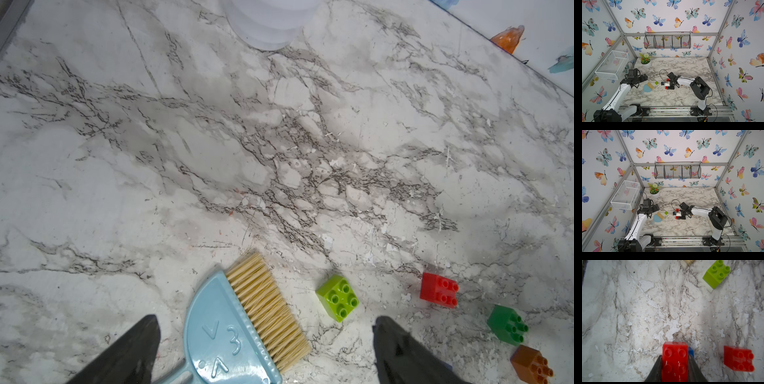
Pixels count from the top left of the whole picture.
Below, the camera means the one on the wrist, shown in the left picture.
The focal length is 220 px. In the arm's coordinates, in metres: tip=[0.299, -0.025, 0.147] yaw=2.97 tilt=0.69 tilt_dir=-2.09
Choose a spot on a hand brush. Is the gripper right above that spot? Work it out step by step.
Hand brush: at (229, 339)
Spot straight below the gripper: (229, 276)
Offset right in the image ≈ 0.002 m
Offset up in the image ≈ -0.055 m
Image right, in the arm's axes = (cos(yaw), sin(yaw)) = (cos(2.97), sin(2.97)) = (-0.985, 0.171)
Image up, in the arm's axes = (-sin(yaw), cos(yaw)) = (-0.171, -0.985)
Move = offset right * image right + offset up * image up = 0.002 * (-0.985, 0.171) + (-0.055) * (-0.171, -0.985) = (0.007, 0.055) m
New position = tip + move = (0.299, -0.025) + (0.007, 0.055) = (0.306, 0.030) m
Length of the move = sqrt(0.007^2 + 0.055^2) = 0.055 m
Lined up (within 0.02 m)? 0.055 >= 0.02, so no
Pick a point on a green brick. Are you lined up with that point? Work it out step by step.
Green brick: at (507, 324)
Spot straight below the gripper: (229, 276)
Offset right in the image ≈ 0.364 m
Offset up in the image ≈ -0.068 m
Image right, in the arm's axes = (cos(yaw), sin(yaw)) = (cos(2.97), sin(2.97)) = (-0.985, 0.171)
Image up, in the arm's axes = (-sin(yaw), cos(yaw)) = (-0.171, -0.985)
Move = offset right * image right + offset up * image up = 0.364 * (-0.985, 0.171) + (-0.068) * (-0.171, -0.985) = (-0.347, 0.129) m
New position = tip + move = (0.299, -0.025) + (-0.347, 0.129) = (-0.048, 0.104) m
Length of the move = sqrt((-0.347)^2 + 0.129^2) = 0.370 m
Lined up (within 0.02 m)? 0.370 >= 0.02, so no
